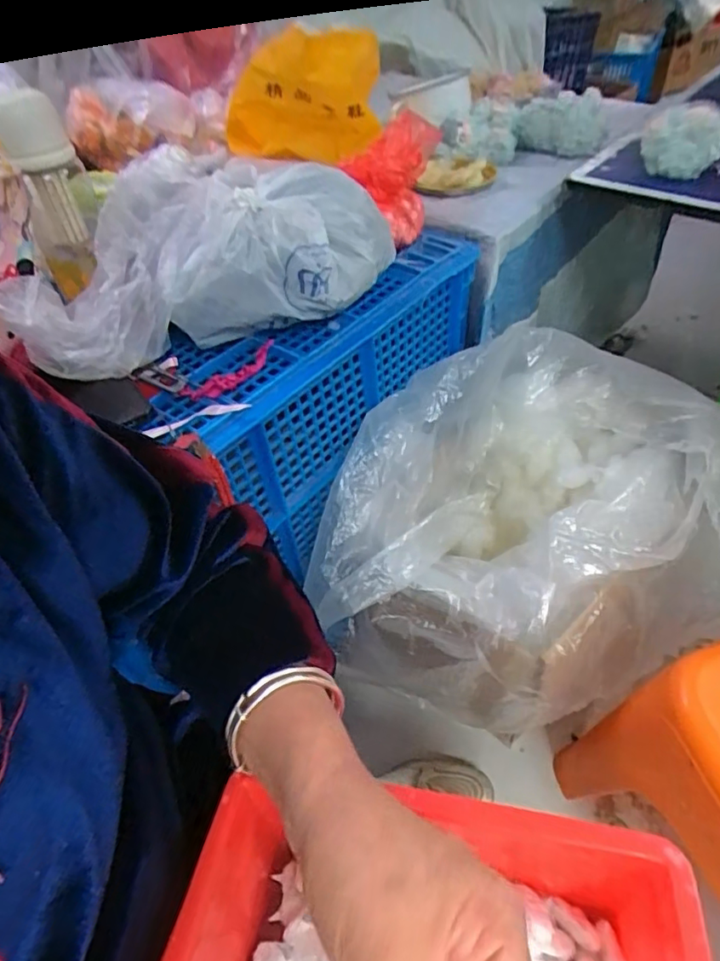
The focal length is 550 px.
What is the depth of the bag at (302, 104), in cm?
71.4
